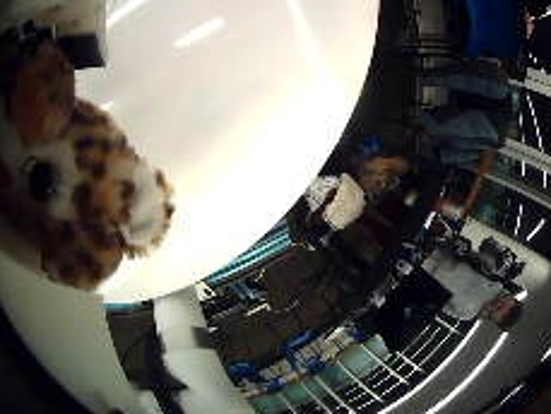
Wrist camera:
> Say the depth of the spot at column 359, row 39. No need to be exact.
18 centimetres
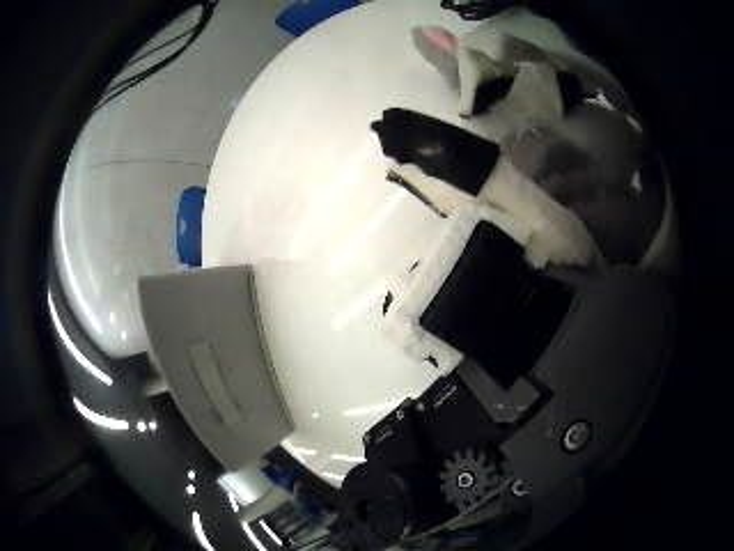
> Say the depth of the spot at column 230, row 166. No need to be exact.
27 centimetres
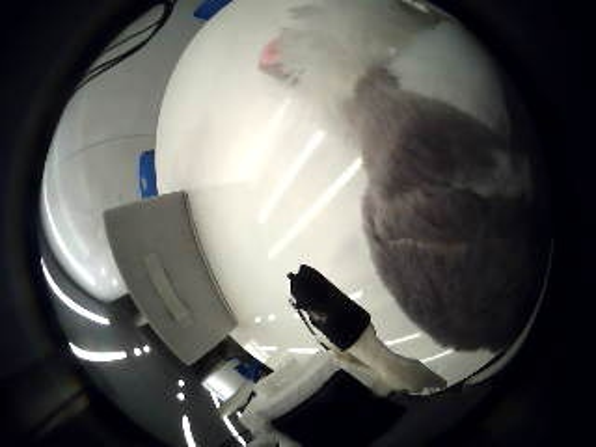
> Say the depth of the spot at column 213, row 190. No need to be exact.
16 centimetres
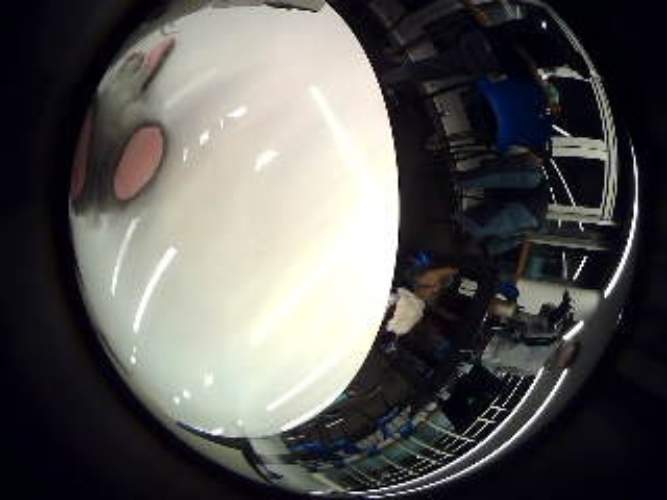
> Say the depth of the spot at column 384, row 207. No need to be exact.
18 centimetres
